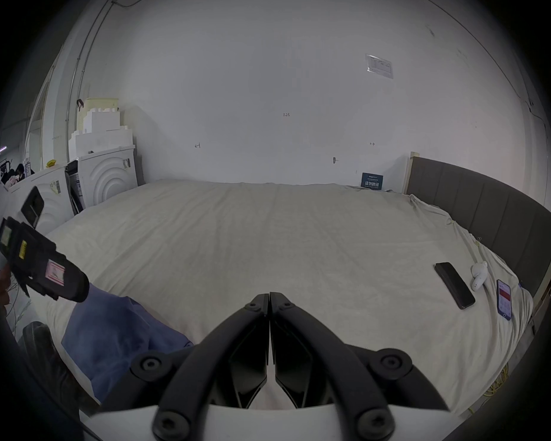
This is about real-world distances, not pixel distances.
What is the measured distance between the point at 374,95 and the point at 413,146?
49.2cm

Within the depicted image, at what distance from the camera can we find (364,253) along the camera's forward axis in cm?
38.7

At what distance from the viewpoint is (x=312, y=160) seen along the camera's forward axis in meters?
1.09

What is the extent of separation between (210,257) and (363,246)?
15.41 inches

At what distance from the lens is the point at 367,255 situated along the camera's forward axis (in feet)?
1.26

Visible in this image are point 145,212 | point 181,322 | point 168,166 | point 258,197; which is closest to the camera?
point 181,322

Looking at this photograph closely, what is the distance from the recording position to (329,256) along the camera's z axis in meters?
0.38

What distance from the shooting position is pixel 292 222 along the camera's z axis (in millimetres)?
541

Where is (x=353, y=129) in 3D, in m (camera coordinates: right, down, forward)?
(0.532, -0.622, 0.970)

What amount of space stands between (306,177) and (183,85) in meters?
1.20

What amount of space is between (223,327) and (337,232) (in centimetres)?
47.4

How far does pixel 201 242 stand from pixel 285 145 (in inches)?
35.41

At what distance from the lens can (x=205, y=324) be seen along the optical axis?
0.21 meters

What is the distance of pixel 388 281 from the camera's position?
0.975 feet

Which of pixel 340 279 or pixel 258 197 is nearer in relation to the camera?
pixel 340 279

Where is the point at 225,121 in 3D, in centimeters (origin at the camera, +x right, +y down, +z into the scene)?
(-34.7, -69.0, 101.5)

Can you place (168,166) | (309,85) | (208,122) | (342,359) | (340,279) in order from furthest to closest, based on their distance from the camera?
(168,166) → (208,122) → (309,85) → (340,279) → (342,359)

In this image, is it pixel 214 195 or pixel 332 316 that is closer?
pixel 332 316

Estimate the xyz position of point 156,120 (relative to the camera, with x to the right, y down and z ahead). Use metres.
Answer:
(-0.979, -0.827, 1.010)

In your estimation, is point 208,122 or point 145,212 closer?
point 145,212

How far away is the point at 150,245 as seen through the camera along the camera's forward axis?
14.86 inches

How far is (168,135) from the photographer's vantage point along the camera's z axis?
1.06 meters

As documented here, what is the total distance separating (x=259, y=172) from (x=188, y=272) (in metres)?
0.95
